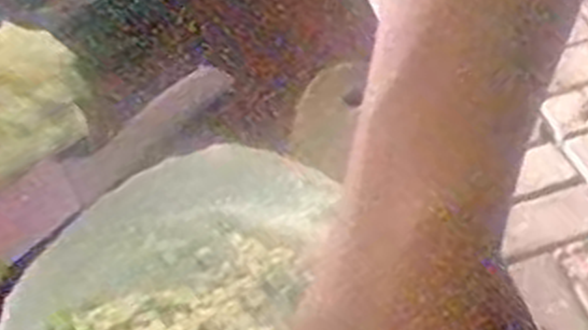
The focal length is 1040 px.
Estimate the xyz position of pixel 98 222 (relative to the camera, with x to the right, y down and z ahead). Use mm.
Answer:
(-84, 25, 459)

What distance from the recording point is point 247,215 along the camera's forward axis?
0.46 meters

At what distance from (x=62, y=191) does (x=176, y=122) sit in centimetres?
6.6

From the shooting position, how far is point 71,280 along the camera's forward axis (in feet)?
1.45

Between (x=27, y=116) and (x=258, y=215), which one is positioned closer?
(x=258, y=215)

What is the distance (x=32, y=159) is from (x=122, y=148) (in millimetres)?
43

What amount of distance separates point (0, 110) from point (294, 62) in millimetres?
152

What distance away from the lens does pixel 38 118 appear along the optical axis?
1.690 ft

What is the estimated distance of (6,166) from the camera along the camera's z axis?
1.658ft

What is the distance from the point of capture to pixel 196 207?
0.46 meters

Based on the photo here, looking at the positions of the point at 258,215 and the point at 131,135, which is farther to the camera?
the point at 131,135

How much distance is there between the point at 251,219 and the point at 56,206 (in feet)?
0.36

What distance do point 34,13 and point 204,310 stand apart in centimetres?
25.0

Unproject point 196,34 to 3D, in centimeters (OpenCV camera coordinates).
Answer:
(-5.3, -7.1, 56.8)

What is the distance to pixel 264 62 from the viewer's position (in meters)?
0.56

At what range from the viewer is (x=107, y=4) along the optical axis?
58.2 centimetres

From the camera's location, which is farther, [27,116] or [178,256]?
[27,116]

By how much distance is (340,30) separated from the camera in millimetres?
569

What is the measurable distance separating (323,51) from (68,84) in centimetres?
13.3

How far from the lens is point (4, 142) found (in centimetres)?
50.5

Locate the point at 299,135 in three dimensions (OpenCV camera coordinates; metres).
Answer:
(0.003, -0.014, 0.493)
